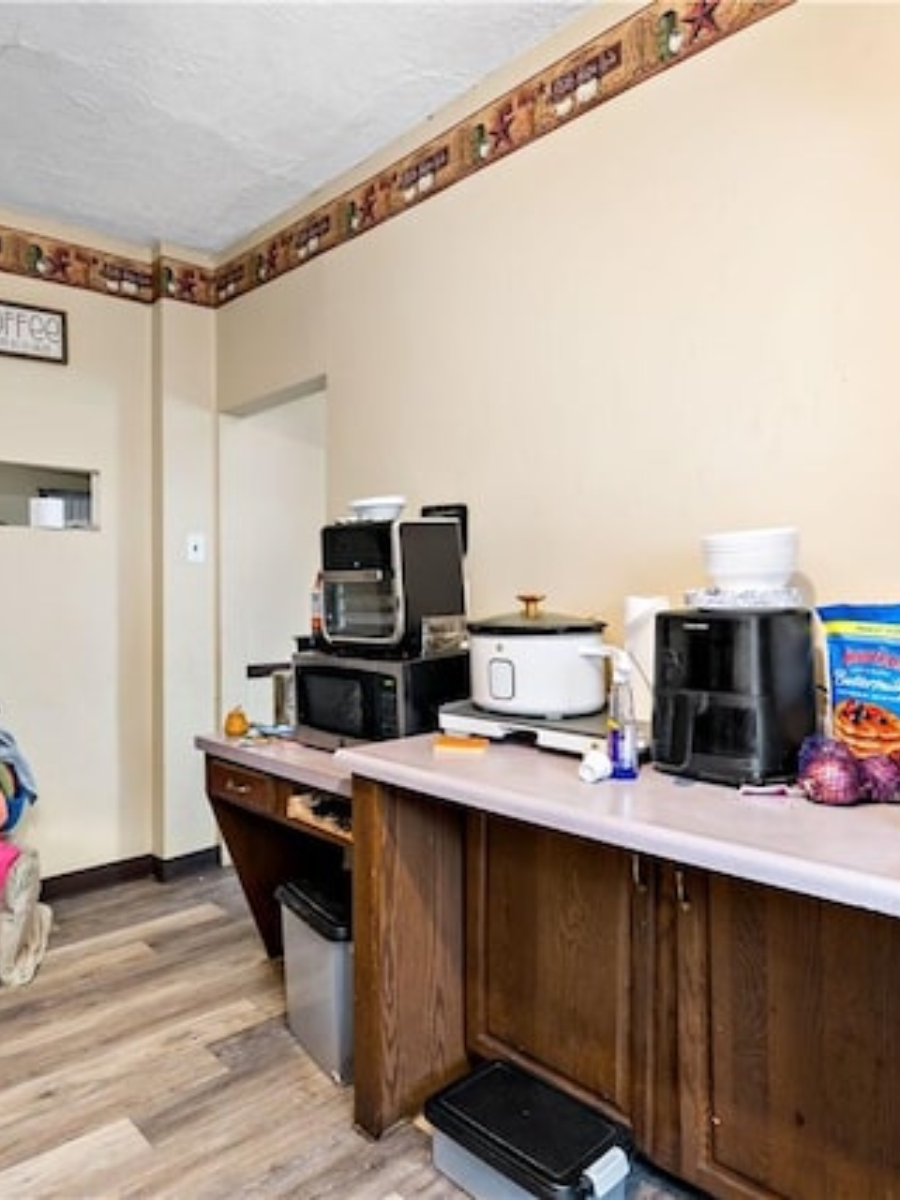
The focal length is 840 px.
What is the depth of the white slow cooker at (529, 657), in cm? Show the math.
Edge pixels: (468, 655), (608, 655)
Physical size ≈ 32.0 cm
Size in the image = 608 - 468 = 140 px
Depth = focal length * physical size / size in the image = 840 * 32.0 / 140 = 192.0 cm
